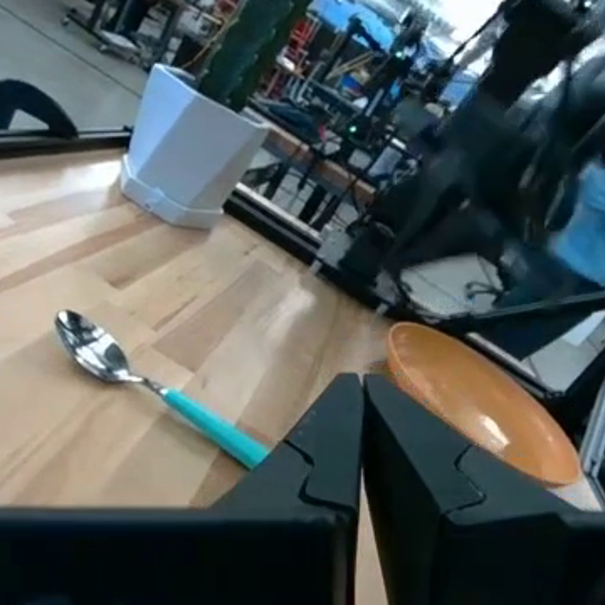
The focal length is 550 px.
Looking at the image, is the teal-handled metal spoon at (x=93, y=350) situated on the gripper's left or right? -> The side of the gripper that the teal-handled metal spoon at (x=93, y=350) is on is the left.
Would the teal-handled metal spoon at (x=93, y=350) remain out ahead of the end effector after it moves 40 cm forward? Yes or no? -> No.
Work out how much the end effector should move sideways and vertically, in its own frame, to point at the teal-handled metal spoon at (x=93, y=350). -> The alignment correction needed for the teal-handled metal spoon at (x=93, y=350) in the gripper's frame is 15.8 cm left and 9.0 cm down.
